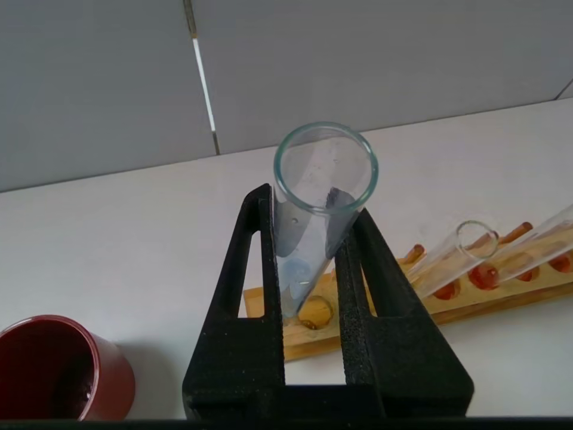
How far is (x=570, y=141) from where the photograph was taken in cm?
44.2

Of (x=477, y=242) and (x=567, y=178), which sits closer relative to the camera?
(x=477, y=242)

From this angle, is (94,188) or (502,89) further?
(502,89)

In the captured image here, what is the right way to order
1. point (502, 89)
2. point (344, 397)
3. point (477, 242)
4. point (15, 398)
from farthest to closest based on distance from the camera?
point (502, 89) → point (15, 398) → point (477, 242) → point (344, 397)

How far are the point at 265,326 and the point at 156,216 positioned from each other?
1.070ft

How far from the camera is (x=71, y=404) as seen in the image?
0.296 metres

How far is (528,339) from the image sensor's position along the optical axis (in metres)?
0.338

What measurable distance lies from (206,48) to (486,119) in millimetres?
336

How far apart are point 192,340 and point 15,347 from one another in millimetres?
129

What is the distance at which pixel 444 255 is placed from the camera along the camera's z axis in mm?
182

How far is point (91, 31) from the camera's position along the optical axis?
10.28 inches

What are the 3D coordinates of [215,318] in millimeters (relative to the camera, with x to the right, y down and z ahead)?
(-16, 22, 83)

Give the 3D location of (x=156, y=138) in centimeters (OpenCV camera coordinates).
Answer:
(-12.8, -7.5, 37.3)

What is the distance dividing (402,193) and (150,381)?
11.63 inches

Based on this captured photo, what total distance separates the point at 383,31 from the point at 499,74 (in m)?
0.163

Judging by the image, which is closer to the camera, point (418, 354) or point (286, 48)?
point (418, 354)

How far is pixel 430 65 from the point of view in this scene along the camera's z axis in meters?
0.371

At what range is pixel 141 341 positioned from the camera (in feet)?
1.065

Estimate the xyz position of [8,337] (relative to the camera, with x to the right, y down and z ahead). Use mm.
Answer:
(-179, 79, 239)

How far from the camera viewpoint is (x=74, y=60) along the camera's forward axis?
0.909 ft

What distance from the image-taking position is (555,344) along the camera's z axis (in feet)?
1.104

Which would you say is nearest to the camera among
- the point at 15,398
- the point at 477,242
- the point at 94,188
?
the point at 477,242

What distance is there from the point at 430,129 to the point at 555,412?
0.290 m
